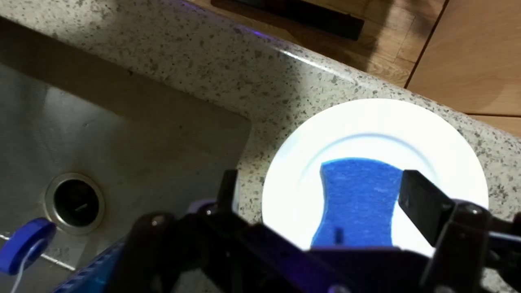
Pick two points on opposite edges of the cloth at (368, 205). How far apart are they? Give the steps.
Real size ≈ 6.9 cm
Edges: (324, 200), (393, 209)
Apparent size = √((393 − 324)² + (209 − 200)²) = 70 px
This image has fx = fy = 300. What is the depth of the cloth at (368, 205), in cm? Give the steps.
Depth = focal length × real size / apparent size = 300 × 6.9 / 70 = 29.6 cm
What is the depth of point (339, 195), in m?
0.305
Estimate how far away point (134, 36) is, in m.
0.324
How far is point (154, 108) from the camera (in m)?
0.491
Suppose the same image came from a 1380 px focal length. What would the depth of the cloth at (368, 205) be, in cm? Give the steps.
Depth = focal length × real size / apparent size = 1380 × 6.9 / 70 = 136.0 cm
